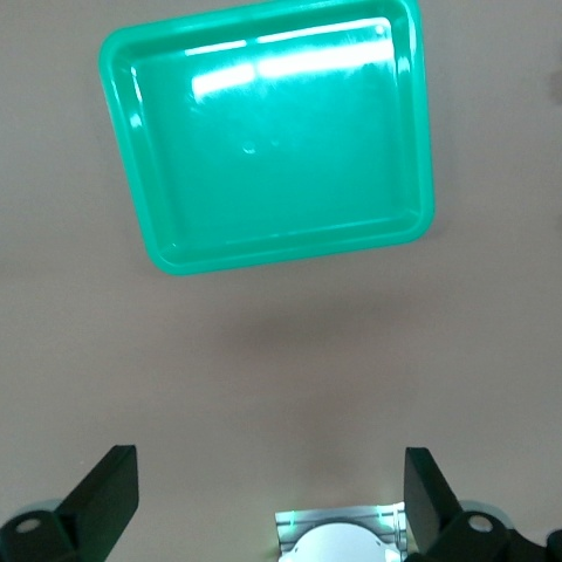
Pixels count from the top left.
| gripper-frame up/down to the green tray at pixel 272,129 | 8.1 inches up. |
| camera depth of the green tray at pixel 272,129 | 19.9 inches. |
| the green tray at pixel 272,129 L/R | Left. |
